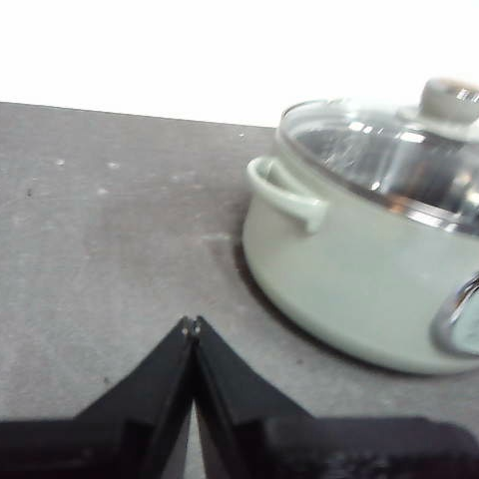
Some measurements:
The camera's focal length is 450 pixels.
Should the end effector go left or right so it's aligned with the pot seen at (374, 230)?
Right
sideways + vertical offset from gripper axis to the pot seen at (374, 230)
Right 4.6 inches; down 0.9 inches
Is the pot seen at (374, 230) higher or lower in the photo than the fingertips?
Higher
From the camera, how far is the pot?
11.4 inches
